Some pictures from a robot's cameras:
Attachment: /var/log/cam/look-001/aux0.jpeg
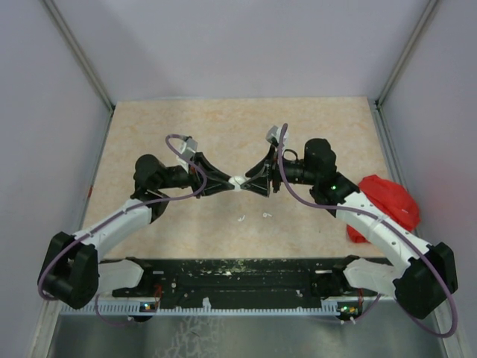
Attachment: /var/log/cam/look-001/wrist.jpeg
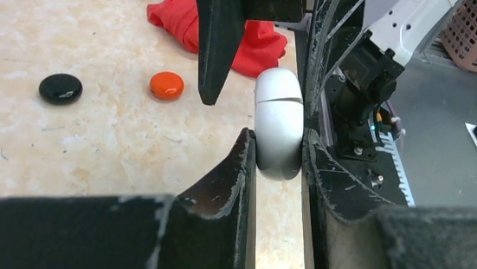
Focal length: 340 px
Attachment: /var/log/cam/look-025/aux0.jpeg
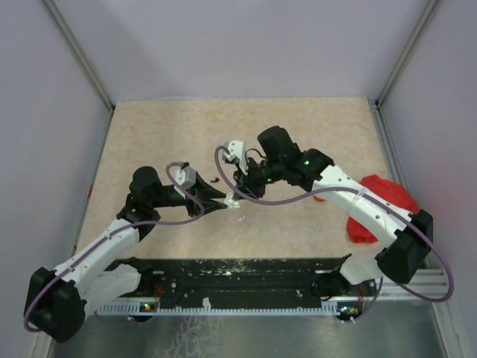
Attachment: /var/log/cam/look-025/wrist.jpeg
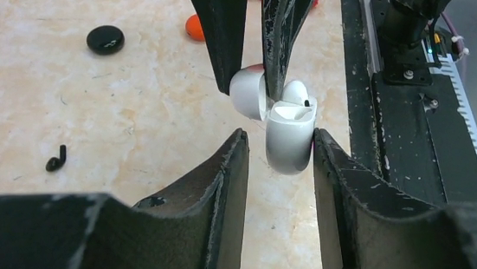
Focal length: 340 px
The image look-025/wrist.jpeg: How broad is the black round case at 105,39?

0.049 m.

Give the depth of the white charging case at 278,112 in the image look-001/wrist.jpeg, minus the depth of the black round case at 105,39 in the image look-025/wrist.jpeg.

-0.335 m.

